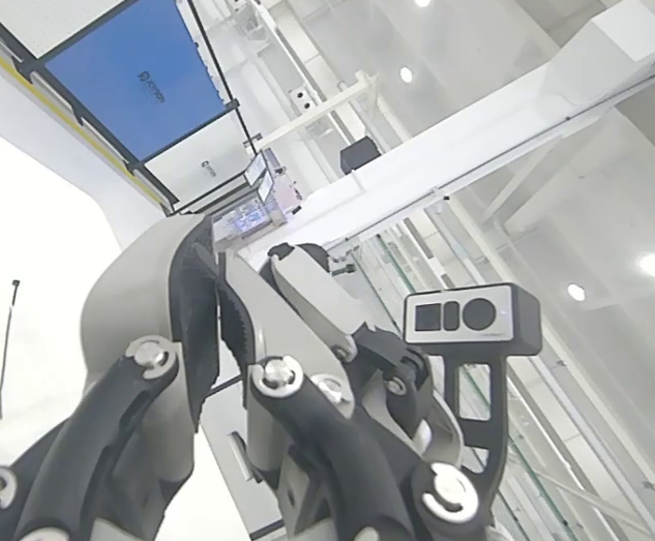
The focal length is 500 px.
What's the distance to the point at <623, 131> from the camera position?
About 11.3 feet.
What's the distance from my viewpoint to the point at <360, 104>?
About 17.4 feet.
The point at <514, 215> is how far from the camera?
About 15.5 feet.
When you look at this photo, can you tell me which of the two, the point at <111, 37> or the point at <1, 208>, is positioned farther away from the camera that took it?
The point at <111, 37>.
From the point at <360, 104>, how far is the point at <514, 215>?
About 6.3 feet.
Camera distance of the point at <496, 122>?
About 10.3 feet.
distance camera the point at <546, 32>
About 11.4 feet.
